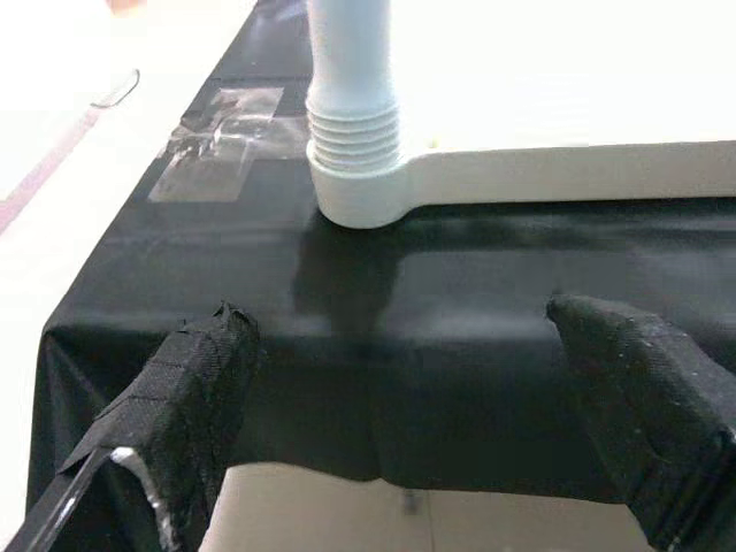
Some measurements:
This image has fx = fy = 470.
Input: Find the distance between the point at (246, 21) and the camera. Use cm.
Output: I'd say 43.1 centimetres.
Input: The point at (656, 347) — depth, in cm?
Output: I'd say 7.3 centimetres.
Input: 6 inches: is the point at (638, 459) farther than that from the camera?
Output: no
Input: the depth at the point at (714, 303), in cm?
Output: Its depth is about 18.1 centimetres.
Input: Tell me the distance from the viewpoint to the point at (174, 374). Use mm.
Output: Maybe 72 millimetres.
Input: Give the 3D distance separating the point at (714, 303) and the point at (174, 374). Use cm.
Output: 19.8 centimetres or so.
